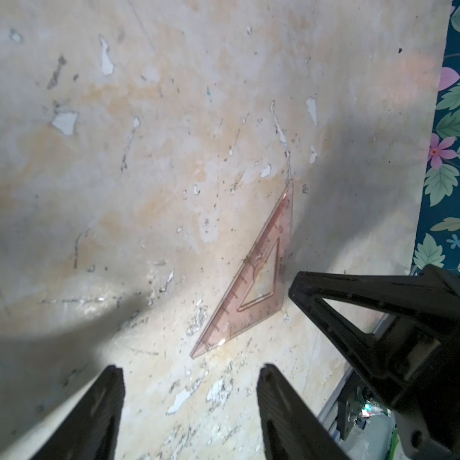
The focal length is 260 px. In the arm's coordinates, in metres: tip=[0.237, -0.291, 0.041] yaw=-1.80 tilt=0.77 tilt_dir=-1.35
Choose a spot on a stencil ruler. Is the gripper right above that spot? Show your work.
Stencil ruler: at (236, 315)
Going straight down, the gripper lands at: (151, 341)
Error right in the picture: about 0.059 m
Error up in the picture: about -0.007 m (measured parallel to the ground, though from here the point appears above the landing spot)
Picture right, in the arm's axes = (cos(yaw), sin(yaw)) = (cos(-1.80), sin(-1.80)) = (-0.227, -0.974)
Picture up, in the arm's axes = (-sin(yaw), cos(yaw)) = (0.974, -0.227)
Move = error right * picture right + error up * picture up = 0.059 * (-0.227, -0.974) + (-0.007) * (0.974, -0.227) = (-0.020, -0.056) m
Goal = tip + move = (0.237, -0.291) + (-0.020, -0.056) = (0.217, -0.347) m
Length of the move = sqrt((-0.020)^2 + (-0.056)^2) = 0.059 m
Lined up (within 0.02 m)? 0.059 >= 0.02, so no
